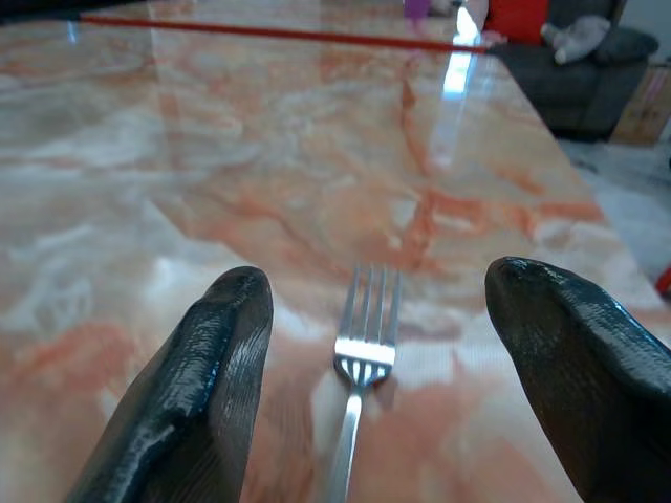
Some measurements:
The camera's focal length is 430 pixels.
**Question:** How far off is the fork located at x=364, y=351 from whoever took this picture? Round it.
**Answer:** 17 centimetres from the camera.

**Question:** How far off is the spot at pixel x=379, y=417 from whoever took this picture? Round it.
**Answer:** 15 centimetres from the camera.

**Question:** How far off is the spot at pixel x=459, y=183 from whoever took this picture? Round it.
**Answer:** 30 centimetres from the camera.

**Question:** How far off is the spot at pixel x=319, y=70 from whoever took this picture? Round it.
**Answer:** 57 centimetres from the camera.

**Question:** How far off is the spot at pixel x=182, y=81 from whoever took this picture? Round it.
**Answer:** 50 centimetres from the camera.

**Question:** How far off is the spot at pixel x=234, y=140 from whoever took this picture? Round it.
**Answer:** 35 centimetres from the camera.

